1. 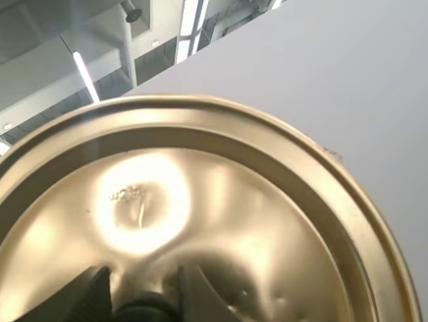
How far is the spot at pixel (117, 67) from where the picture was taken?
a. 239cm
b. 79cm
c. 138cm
a
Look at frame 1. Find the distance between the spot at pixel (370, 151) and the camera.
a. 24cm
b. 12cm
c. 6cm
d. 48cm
d
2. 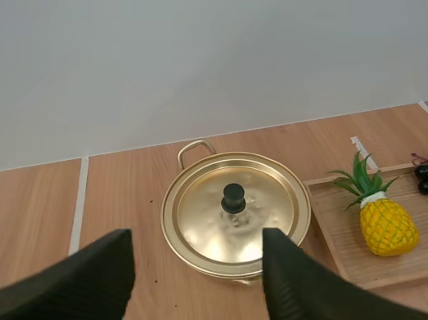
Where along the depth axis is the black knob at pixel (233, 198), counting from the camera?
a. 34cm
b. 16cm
a
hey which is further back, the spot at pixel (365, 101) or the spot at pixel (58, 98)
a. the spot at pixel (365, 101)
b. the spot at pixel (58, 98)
a
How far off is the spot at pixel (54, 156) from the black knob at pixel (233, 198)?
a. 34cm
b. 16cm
a
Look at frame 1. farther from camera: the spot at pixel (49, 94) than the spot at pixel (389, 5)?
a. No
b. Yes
b
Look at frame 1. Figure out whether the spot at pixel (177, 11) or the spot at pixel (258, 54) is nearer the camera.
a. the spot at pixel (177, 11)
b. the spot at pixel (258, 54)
b
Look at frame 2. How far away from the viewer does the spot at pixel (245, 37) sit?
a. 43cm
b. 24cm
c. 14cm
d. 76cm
a
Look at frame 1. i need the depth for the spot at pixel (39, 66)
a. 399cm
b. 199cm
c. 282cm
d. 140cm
b
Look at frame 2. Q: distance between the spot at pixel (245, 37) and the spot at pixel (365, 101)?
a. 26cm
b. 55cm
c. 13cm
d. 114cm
a
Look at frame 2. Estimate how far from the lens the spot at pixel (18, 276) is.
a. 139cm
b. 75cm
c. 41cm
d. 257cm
c
